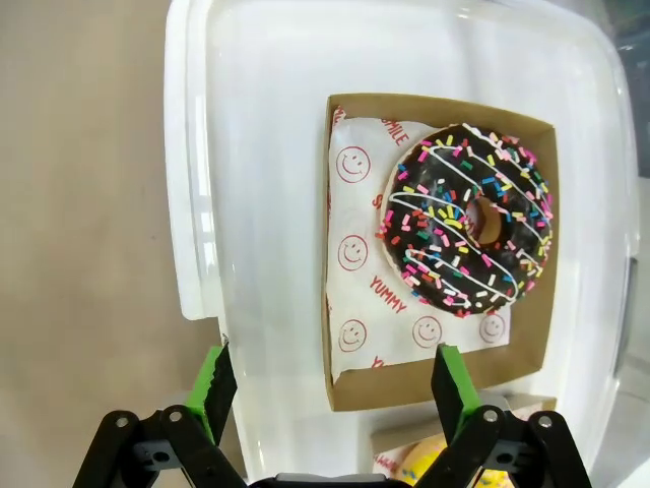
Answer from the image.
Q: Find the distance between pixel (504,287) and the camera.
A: Roughly 0.159 m.
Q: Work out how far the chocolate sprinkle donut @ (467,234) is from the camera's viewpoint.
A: It's about 0.158 m away.
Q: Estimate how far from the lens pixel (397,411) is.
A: The camera is 0.199 m from pixel (397,411).
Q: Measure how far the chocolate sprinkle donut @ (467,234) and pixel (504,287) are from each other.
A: My estimate is 0.032 m.
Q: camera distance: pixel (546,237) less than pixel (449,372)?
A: nope
